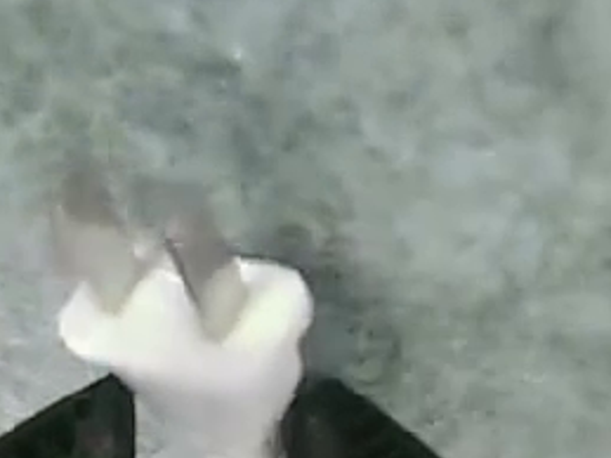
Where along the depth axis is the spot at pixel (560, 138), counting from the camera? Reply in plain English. The distance between the lens and the spot at pixel (560, 138) is 9.2 centimeters.
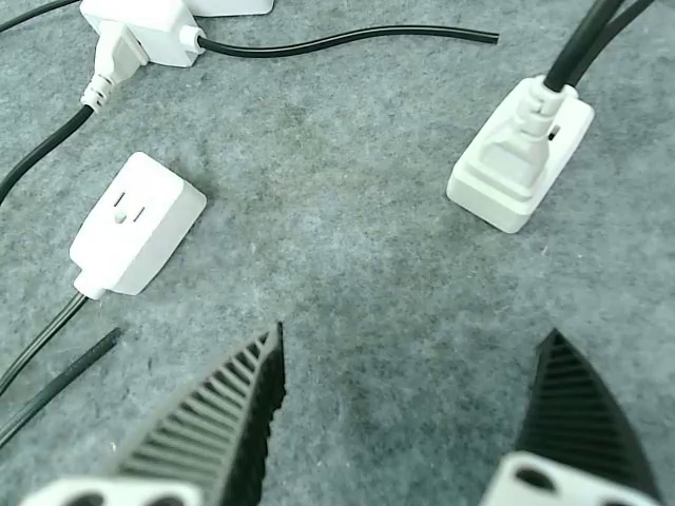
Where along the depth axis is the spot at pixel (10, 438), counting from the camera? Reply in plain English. The distance between the lens and the spot at pixel (10, 438) is 18.0 centimeters.
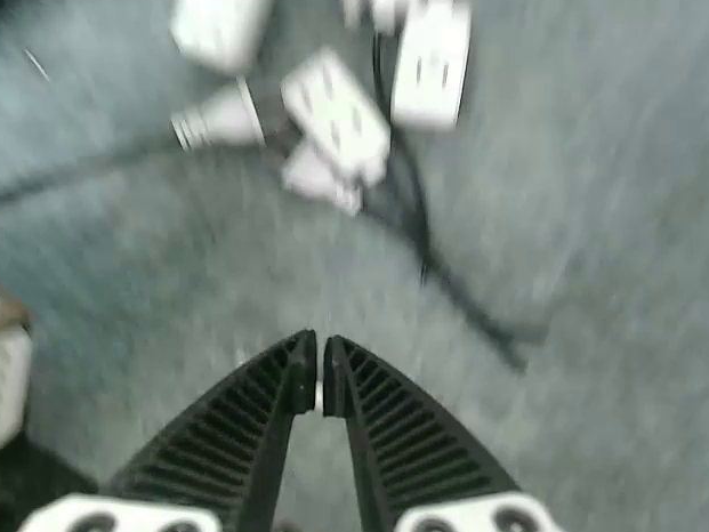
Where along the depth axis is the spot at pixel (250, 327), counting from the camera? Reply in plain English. The distance between the lens and the spot at pixel (250, 327) is 26.2 centimeters.
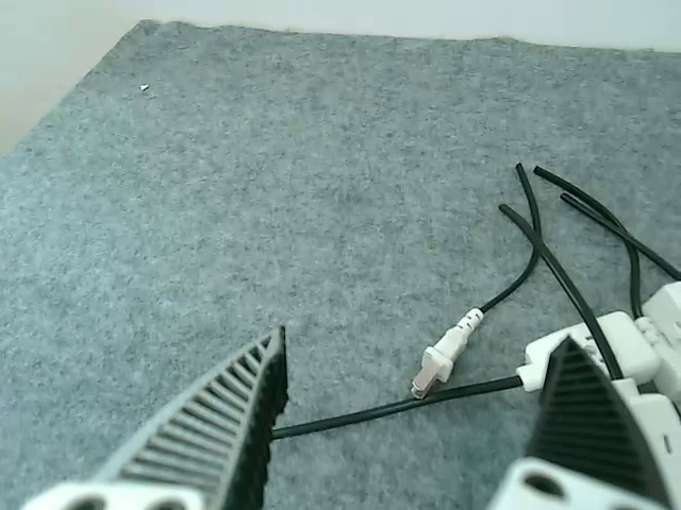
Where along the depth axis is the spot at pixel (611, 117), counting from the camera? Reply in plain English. The distance between the lens and the spot at pixel (611, 117) is 29.1 centimeters.
